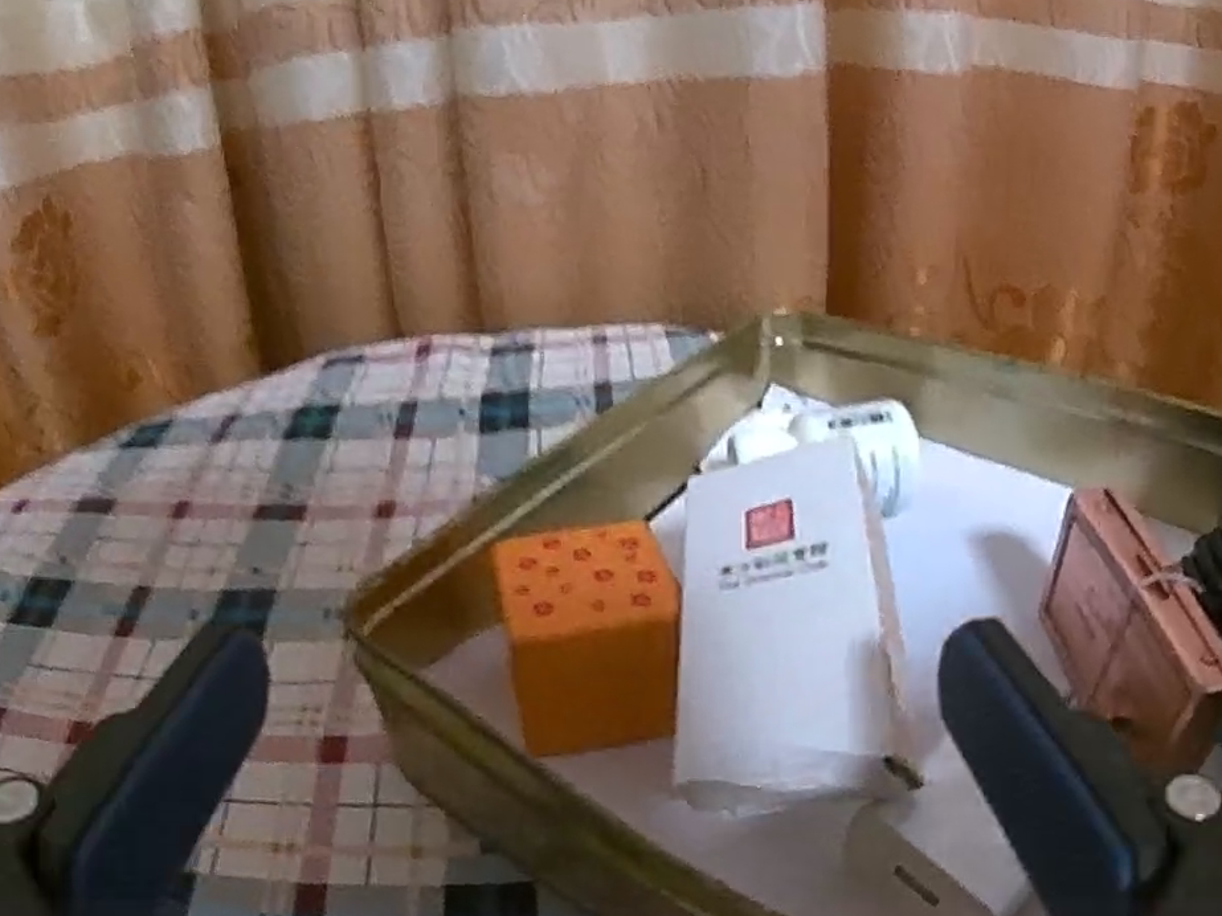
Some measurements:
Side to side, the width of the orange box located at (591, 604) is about 3.6 centimetres.
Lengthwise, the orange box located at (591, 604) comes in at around 5.3 centimetres.
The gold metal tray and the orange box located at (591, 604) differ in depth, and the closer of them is the orange box.
